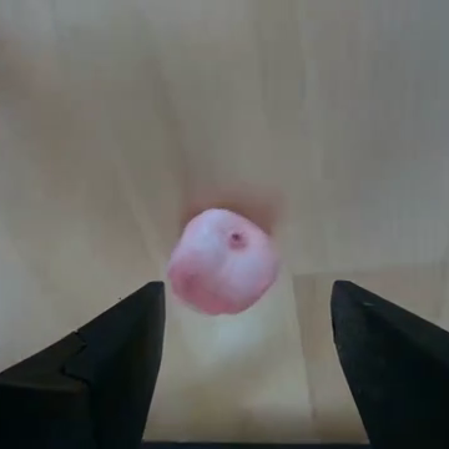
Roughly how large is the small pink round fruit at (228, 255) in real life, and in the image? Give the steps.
Actual size ~ 3.7 cm
Opposite edges: (199, 312), (248, 219)
Size in pixels = sqrt((248 - 199)**2 + (312 - 219)**2) = 105 px
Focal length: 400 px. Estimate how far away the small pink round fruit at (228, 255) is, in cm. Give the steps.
Depth = focal length * actual size / size in pixels = 400 * 3.7 / 105 = 14.1 cm
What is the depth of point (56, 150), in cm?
12.8
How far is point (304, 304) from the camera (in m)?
0.159
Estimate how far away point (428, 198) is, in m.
0.129
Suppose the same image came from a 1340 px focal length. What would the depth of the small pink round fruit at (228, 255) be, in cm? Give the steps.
Depth = focal length * actual size / size in pixels = 1340 * 3.7 / 105 = 47.2 cm
